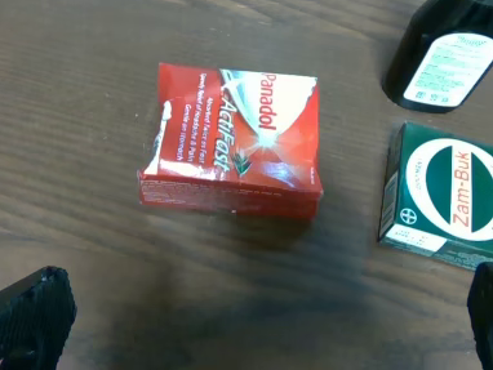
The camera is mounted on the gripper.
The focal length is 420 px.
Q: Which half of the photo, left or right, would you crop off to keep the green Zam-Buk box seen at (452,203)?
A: left
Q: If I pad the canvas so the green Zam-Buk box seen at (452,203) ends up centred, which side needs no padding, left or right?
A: left
